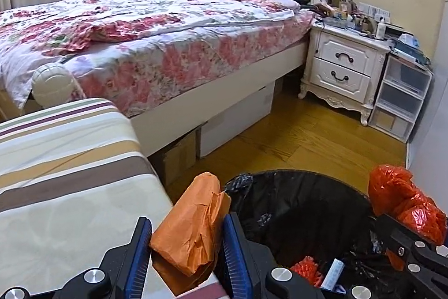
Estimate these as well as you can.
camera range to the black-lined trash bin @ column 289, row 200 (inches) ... 13.5
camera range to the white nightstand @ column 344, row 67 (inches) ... 55.9
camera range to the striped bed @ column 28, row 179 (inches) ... 9.4
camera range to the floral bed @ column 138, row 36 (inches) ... 27.7
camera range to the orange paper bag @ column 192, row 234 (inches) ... 4.2
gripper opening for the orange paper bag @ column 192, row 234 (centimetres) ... 2.7
